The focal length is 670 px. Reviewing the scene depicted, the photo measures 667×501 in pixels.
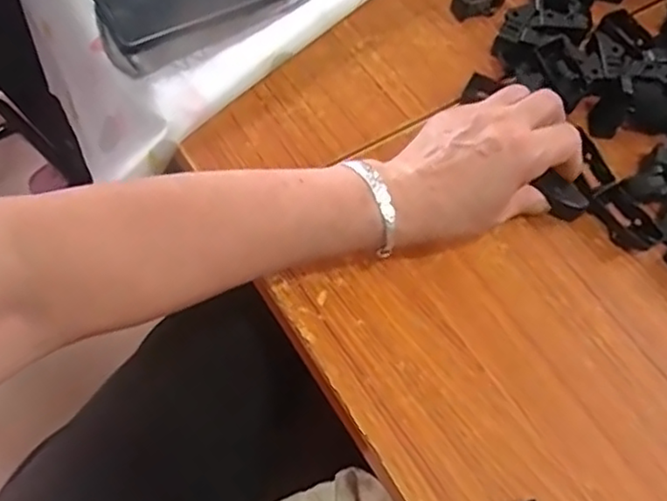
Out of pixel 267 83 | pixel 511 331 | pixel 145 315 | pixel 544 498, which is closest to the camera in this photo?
pixel 145 315

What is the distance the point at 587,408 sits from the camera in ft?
1.371

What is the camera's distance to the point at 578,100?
1.649 ft

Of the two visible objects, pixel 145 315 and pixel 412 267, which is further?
pixel 412 267

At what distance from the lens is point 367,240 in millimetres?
386

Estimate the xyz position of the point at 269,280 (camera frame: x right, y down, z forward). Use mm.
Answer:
(-42, 19, 436)

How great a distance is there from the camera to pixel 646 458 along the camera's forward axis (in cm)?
40.6

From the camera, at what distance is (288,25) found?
53.2 centimetres

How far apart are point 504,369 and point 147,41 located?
0.352 metres

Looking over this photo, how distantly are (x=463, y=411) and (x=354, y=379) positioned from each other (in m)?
0.068

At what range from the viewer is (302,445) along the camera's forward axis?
595mm

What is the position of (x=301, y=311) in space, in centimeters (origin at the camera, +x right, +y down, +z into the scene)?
(-2.1, 3.9, 43.1)

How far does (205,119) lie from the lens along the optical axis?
49.2 cm

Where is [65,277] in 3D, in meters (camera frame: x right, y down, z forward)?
(-0.127, 0.013, 0.314)

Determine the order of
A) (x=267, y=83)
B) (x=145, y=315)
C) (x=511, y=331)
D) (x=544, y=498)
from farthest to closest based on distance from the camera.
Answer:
1. (x=267, y=83)
2. (x=511, y=331)
3. (x=544, y=498)
4. (x=145, y=315)

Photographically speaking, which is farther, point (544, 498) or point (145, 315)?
point (544, 498)

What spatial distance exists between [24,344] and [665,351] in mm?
379

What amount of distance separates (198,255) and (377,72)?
0.828 feet

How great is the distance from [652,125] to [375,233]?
25.7cm

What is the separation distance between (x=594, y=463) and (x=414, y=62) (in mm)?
316

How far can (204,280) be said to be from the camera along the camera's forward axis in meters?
0.359

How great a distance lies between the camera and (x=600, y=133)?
0.504m

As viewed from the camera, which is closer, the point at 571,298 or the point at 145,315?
the point at 145,315
